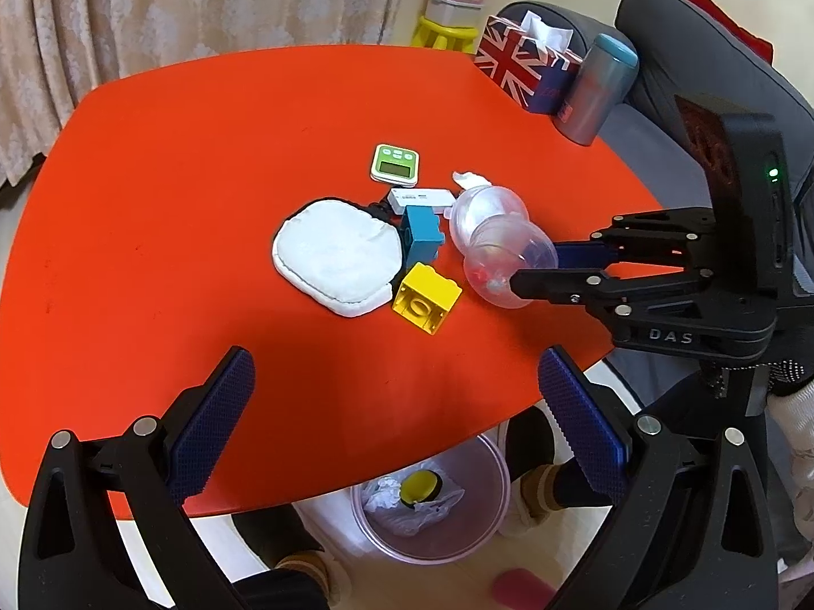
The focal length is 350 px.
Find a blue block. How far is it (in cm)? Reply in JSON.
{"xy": [422, 238], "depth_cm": 22.1}
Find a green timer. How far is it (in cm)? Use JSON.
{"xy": [394, 166], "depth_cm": 29.7}
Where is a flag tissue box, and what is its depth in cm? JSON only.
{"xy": [537, 73], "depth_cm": 40.9}
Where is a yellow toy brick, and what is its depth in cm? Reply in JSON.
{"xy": [426, 297], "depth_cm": 19.4}
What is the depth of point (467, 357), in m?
0.210
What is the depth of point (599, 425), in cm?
6.7
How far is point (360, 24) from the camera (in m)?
1.188
